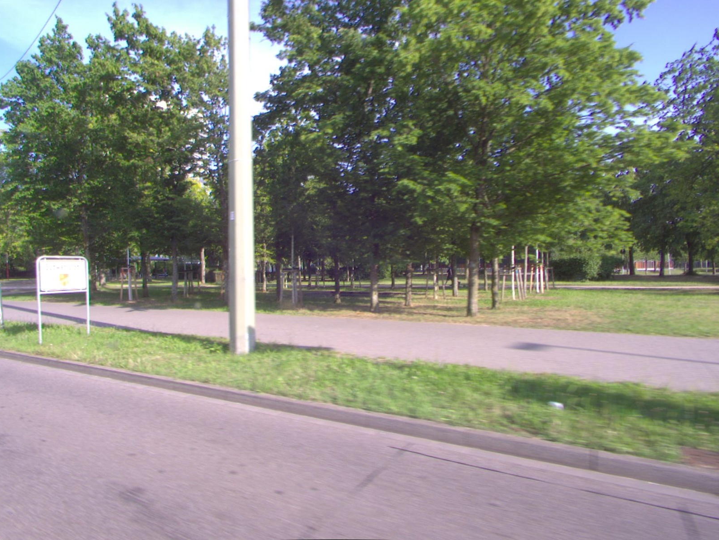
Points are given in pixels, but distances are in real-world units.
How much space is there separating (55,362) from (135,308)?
25.2 feet

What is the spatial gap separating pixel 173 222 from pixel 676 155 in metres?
15.5

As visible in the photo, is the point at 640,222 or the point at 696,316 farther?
the point at 640,222

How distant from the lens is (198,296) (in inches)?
833

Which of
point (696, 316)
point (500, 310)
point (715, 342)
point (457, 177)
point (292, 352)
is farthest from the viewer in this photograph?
point (500, 310)

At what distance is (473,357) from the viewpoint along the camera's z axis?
6.96 m

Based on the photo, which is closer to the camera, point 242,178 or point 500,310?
point 242,178

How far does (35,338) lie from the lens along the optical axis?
9120mm

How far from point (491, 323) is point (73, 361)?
859 cm

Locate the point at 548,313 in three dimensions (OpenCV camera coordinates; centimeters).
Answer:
(535, 119, 1283)

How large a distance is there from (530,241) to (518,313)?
8.07ft

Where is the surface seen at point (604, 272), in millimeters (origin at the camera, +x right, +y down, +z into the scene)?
(19463, 180, 36430)

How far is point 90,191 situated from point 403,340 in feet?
53.2

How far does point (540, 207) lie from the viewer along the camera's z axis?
11.6m

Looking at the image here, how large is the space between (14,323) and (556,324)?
13595mm

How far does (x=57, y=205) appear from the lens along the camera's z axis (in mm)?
17796

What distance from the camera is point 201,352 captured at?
7.57 metres

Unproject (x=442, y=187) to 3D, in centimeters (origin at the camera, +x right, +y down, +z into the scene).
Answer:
(181, -174, 991)

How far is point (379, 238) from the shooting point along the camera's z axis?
467 inches

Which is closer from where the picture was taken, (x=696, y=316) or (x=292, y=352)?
(x=292, y=352)

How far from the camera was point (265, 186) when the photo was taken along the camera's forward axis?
15921 millimetres

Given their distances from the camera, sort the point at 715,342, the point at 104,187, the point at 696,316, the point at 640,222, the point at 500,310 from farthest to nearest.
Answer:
the point at 640,222, the point at 104,187, the point at 500,310, the point at 696,316, the point at 715,342

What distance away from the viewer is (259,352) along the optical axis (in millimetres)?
7326
